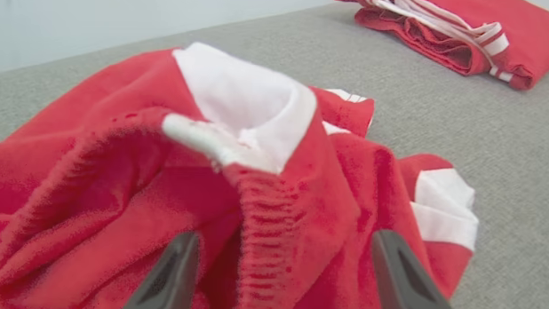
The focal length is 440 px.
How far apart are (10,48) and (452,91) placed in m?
0.41

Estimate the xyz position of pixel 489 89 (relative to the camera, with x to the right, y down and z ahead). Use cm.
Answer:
(16.1, -4.8, 33.3)

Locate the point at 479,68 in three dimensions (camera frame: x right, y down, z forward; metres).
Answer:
(0.154, -0.064, 0.337)

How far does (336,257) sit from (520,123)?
0.23 m

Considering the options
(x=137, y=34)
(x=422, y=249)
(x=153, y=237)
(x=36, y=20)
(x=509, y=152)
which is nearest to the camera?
(x=153, y=237)

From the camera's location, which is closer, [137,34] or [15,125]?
[15,125]

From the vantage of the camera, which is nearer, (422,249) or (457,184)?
(422,249)

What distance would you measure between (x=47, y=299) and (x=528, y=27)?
1.384 feet

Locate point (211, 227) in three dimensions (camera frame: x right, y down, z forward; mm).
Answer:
(-17, 20, 116)

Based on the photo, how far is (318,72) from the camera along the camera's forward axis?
1.038 feet

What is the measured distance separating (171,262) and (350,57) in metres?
0.28

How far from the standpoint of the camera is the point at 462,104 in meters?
0.30

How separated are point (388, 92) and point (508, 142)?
8.4 centimetres

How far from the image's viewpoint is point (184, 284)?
8.9cm

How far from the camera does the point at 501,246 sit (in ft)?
0.66

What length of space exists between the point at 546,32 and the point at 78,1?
447 mm

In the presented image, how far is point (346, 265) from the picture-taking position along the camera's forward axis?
0.13 meters

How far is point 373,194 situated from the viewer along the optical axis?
16.0 centimetres

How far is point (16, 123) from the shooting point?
22.4cm

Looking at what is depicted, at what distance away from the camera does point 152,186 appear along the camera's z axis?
4.57 inches

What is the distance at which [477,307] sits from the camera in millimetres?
171

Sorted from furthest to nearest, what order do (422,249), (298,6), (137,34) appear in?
(298,6) → (137,34) → (422,249)
